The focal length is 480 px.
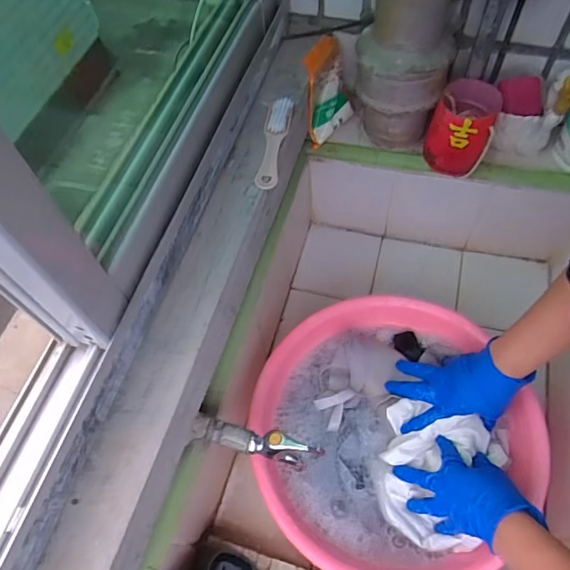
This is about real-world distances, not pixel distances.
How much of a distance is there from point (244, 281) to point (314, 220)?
0.39m

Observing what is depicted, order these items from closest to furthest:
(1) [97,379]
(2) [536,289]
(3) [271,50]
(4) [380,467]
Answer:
(1) [97,379], (4) [380,467], (3) [271,50], (2) [536,289]

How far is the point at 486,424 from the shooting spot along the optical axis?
63.7 cm

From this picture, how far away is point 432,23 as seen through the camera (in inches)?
25.70

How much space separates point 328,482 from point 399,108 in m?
0.56

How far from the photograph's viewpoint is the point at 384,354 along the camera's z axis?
73.6cm

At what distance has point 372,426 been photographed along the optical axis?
68.5cm

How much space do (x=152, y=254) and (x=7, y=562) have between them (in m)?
0.30

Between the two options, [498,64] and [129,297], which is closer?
[129,297]

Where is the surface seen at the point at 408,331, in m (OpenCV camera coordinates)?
(0.195, 0.073, 0.762)

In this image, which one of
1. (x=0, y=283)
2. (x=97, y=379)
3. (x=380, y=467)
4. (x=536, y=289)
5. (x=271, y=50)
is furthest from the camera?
(x=536, y=289)

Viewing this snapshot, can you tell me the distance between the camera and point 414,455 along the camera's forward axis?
0.65m

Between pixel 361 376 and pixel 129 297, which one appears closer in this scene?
pixel 129 297

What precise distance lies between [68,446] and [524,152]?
78.6 centimetres

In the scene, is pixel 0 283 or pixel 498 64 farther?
pixel 498 64

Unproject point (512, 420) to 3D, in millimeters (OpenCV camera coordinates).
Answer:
(319, 190, 675)

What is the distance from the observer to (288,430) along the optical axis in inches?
27.24

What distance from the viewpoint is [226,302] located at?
59.2 cm

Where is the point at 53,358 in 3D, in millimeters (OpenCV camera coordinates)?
(-243, 78, 508)

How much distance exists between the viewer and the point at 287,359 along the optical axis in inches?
29.00

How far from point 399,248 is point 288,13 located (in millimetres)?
475

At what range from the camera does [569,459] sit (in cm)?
65.0

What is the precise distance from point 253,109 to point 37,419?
0.50m
